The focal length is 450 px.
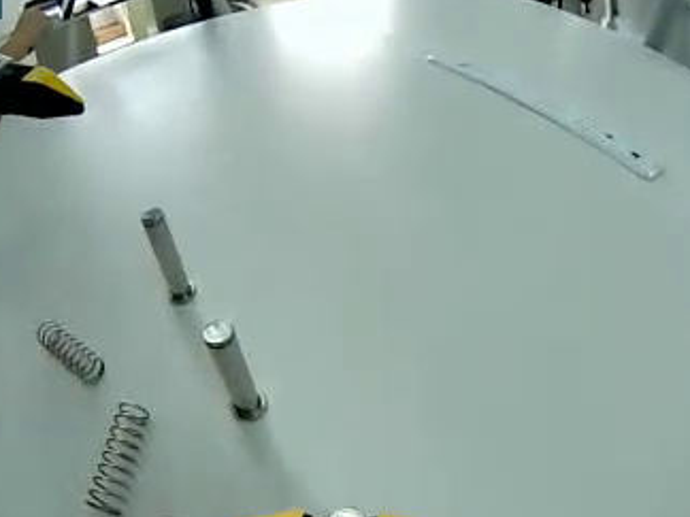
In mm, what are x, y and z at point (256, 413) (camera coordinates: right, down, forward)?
(-39, 69, 190)

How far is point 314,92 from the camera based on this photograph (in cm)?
43.8

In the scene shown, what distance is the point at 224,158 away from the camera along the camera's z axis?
0.349 meters

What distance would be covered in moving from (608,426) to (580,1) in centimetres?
457.2

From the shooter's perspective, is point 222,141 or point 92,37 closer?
point 222,141

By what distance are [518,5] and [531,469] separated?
0.989m

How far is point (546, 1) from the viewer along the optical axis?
3492 millimetres

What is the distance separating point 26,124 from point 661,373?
688 mm

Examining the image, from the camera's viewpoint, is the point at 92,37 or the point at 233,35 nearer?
the point at 233,35

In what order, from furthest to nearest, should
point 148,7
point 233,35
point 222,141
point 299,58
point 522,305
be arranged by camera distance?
point 148,7 > point 233,35 > point 299,58 > point 222,141 > point 522,305

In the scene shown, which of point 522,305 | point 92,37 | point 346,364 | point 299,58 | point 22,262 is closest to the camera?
point 346,364

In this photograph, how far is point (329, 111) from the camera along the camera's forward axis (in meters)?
0.404

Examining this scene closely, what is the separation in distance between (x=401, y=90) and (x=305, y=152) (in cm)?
15.5

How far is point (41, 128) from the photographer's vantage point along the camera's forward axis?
1.460 feet

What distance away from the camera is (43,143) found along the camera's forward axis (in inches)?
16.24

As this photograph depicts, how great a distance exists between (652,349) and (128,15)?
3.667m

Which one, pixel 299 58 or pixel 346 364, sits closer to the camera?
pixel 346 364

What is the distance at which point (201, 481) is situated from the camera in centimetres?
16.8

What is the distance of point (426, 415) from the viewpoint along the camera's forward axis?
0.625ft

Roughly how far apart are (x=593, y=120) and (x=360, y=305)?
356 millimetres

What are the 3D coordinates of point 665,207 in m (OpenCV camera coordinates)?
(0.267, -0.049, 0.308)

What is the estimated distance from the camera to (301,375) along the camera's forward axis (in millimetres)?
207

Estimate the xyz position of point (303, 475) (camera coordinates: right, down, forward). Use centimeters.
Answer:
(-1.7, 8.9, 17.1)
